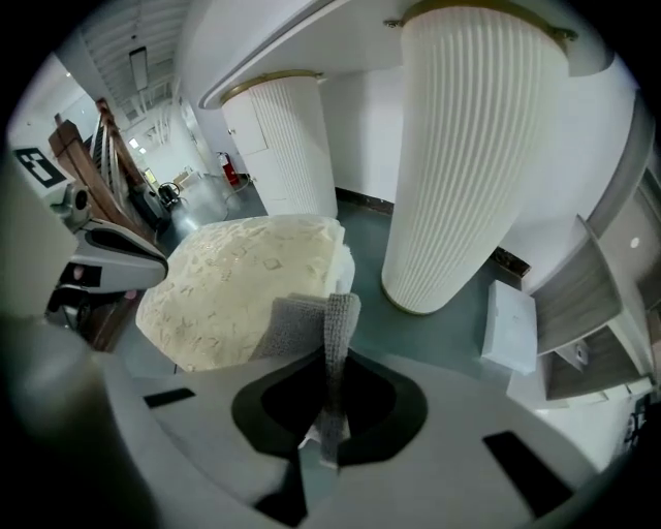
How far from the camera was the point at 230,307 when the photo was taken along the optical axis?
0.14 meters

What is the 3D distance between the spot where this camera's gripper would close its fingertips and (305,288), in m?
0.05

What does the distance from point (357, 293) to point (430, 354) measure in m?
0.34

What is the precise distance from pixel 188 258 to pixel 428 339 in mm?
676

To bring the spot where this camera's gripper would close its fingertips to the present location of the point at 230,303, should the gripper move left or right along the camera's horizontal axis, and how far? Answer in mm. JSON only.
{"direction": "left", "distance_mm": 96}

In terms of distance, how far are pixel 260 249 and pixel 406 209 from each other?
0.31 meters

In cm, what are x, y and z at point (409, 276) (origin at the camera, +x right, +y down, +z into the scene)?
(21.7, 2.8, 41.2)

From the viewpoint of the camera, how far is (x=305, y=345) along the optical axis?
0.366 ft

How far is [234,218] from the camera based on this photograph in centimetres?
118.3

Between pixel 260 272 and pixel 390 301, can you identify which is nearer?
pixel 260 272

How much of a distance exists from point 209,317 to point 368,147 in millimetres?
906

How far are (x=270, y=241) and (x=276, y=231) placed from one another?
1.8 cm

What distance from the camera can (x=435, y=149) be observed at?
184 millimetres

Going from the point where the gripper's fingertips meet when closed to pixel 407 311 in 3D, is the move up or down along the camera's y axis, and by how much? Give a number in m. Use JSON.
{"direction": "down", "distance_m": 0.109}

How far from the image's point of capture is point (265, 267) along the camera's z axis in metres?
0.16

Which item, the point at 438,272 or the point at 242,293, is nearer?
the point at 242,293

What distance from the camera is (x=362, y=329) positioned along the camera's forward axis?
526mm

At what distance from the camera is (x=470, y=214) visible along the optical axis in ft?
0.66

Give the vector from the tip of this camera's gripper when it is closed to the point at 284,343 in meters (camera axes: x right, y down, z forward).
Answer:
(-0.032, 0.009, 0.008)

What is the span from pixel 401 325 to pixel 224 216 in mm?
1616

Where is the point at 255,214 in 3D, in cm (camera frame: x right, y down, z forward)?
(-62.2, -42.3, 115.0)

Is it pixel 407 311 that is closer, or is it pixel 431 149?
pixel 431 149

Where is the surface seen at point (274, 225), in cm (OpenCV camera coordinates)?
(-8.3, -5.9, 21.1)

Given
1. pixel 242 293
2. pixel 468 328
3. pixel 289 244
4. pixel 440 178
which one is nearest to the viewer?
pixel 242 293

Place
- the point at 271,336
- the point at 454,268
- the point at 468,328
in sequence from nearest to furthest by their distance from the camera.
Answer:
1. the point at 271,336
2. the point at 454,268
3. the point at 468,328

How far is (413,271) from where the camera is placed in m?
0.39

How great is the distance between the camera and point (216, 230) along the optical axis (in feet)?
0.77
